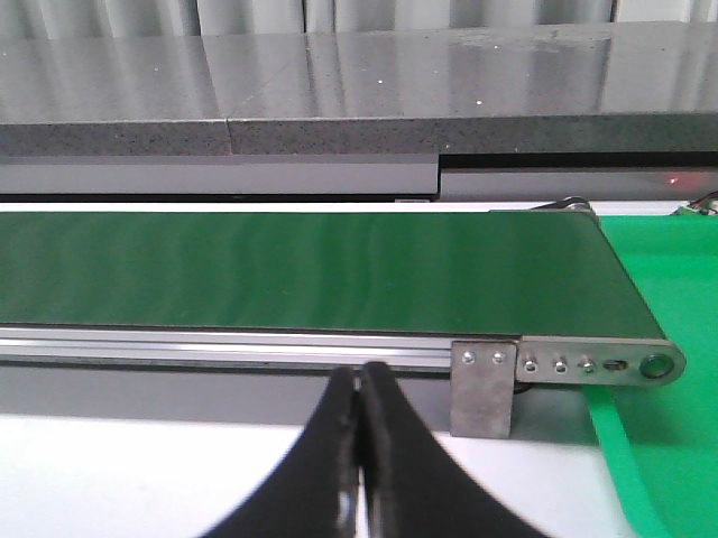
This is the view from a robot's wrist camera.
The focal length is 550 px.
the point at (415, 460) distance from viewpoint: 8 centimeters
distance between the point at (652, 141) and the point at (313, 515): 57 centimeters
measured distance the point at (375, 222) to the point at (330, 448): 34 centimeters
